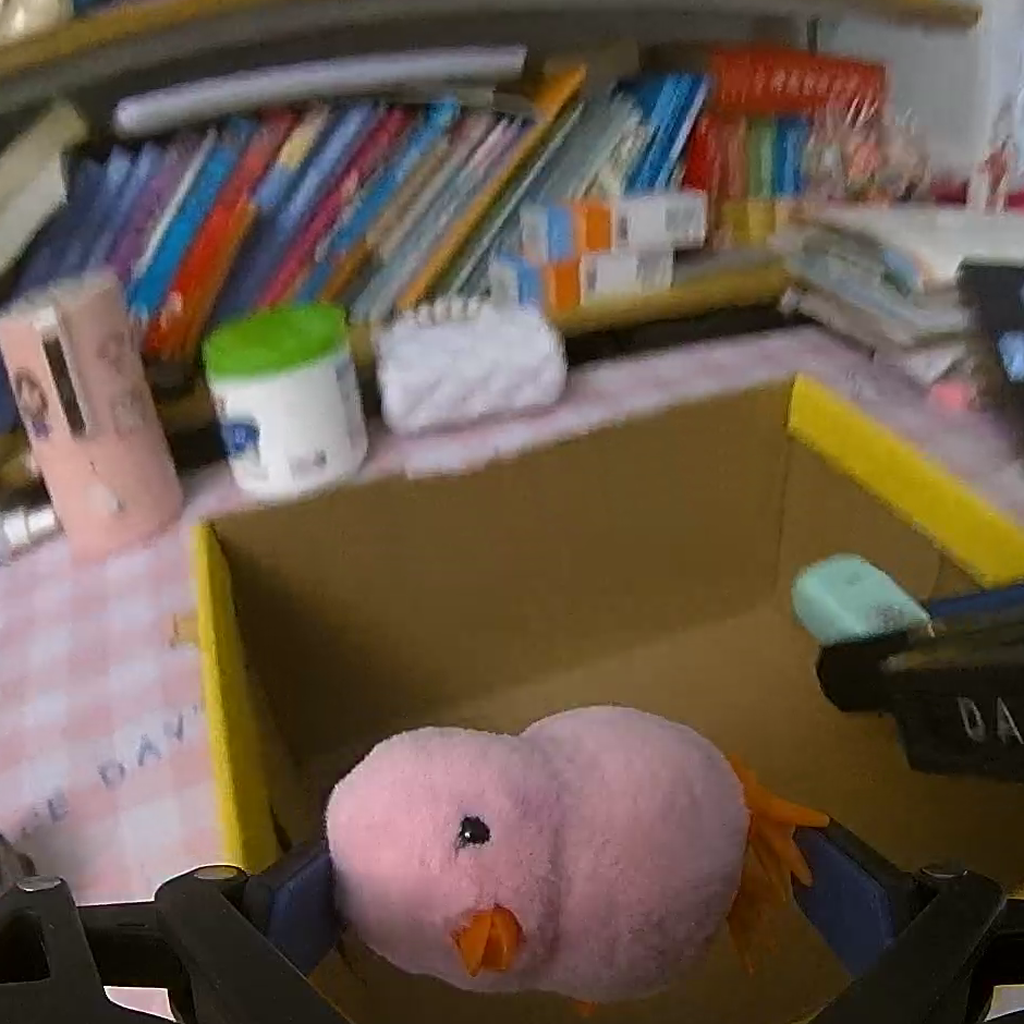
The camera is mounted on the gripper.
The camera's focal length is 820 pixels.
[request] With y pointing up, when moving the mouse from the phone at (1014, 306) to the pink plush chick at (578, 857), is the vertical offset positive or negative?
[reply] negative
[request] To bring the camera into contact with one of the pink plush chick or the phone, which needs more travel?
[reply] the phone
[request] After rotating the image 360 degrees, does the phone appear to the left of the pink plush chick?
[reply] no
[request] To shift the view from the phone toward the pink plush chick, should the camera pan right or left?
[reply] left
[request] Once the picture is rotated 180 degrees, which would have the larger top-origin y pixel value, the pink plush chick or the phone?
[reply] the phone
